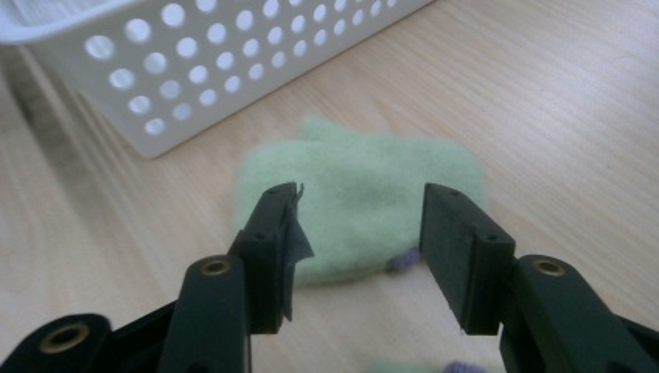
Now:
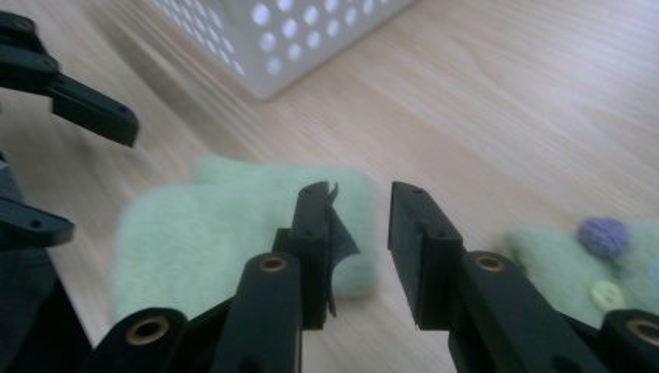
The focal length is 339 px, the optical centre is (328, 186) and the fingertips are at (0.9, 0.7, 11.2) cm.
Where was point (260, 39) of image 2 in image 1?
[128, 103]
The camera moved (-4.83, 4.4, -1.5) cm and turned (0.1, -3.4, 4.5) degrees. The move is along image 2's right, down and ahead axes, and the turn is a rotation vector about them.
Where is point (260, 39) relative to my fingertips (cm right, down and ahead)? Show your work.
Same point in image 1: (128, 103)
Lens distortion: small
Without the rotation = (128, 103) rotated by (-0.1, 3.4, -4.5) degrees = (149, 121)
Disparity in x = 149 - 260 = -111 px
Pixels from centre = 149 - 328 = -179 px
Depth = (focal length × move right - pixels from centre × move ahead) / disparity = (339 × (-4.83) - (-179) × (-1.5)) / (-111) = (-1637.37 - 268.5) / (-111) = -1905.87 / (-111) = 17.2 cm
Right of the camera = (x - centre x) × depth / focal length = (260 - 328) × 17.2 / 339 = -3.5 cm
Down from the camera = (y - centre y) × depth / focal length = (39 - 186) × 17.2 / 339 = -7.5 cm
Offset = (right, down, depth) - fingertips = (-3.5, -7.5, 17.2) - (0.9, 0.7, 11.2) = (-4.4, -8.2, 6.0) cm
Would closing now pinch that exact spot? no
